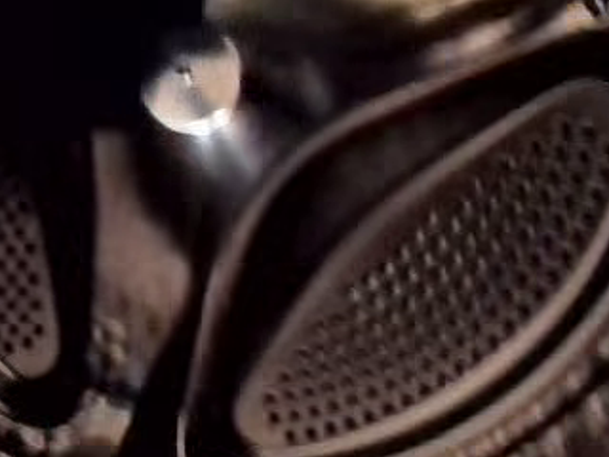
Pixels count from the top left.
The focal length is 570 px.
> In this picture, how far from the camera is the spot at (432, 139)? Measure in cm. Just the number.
8.8
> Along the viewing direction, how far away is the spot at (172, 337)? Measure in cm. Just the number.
8.9
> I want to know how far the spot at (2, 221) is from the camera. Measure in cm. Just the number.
9.0
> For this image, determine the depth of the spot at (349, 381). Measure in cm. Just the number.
8.5
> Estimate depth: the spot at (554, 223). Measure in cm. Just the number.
8.6
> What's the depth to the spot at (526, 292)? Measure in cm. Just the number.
8.4
